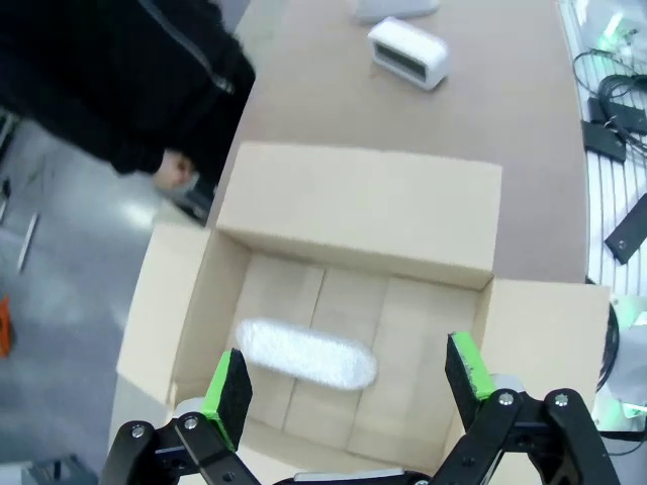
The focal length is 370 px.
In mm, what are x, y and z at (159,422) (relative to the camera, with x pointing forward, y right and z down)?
(1504, -789, 853)

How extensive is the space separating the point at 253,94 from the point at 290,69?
8.7 cm

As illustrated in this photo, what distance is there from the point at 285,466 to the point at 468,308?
29.7cm

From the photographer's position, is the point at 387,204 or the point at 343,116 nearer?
the point at 387,204

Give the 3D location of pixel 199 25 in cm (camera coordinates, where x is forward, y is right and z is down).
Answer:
(63.0, -25.4, -45.4)

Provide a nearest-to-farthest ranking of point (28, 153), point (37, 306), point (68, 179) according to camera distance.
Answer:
point (37, 306) → point (68, 179) → point (28, 153)

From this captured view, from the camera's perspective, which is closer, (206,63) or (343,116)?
(343,116)

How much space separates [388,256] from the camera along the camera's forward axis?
15.66 inches

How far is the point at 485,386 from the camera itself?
0.100 m

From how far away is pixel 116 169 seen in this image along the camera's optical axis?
673mm

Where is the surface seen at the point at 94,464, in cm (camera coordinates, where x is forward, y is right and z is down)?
(157.1, -133.8, 128.1)

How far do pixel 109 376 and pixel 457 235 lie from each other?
6.599 ft

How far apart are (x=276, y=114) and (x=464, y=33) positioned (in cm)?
38.1

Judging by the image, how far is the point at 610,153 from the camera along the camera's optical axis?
545mm

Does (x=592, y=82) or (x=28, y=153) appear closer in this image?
(x=592, y=82)

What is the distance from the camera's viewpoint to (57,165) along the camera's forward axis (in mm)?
2463

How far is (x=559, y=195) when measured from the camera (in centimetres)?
44.5

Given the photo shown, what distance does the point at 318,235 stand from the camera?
0.420 metres

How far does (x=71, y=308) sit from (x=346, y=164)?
2287mm

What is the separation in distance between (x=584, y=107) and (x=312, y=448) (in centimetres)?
81.3

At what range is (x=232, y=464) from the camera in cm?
7.9

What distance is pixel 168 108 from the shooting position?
648mm

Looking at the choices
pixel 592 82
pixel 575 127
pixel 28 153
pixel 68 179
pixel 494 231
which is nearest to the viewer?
pixel 494 231
